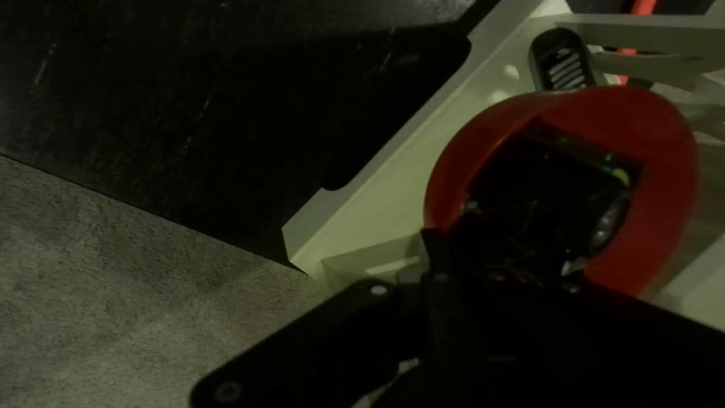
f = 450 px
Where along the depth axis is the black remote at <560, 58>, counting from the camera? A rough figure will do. 47 centimetres.
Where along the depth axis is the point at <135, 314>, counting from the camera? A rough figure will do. 106 centimetres.
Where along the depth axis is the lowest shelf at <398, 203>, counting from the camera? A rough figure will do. 52 centimetres.
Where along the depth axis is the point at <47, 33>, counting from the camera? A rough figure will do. 45 centimetres.
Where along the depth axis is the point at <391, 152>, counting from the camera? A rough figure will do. 50 centimetres.
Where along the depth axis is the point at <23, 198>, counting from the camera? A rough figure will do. 89 centimetres.
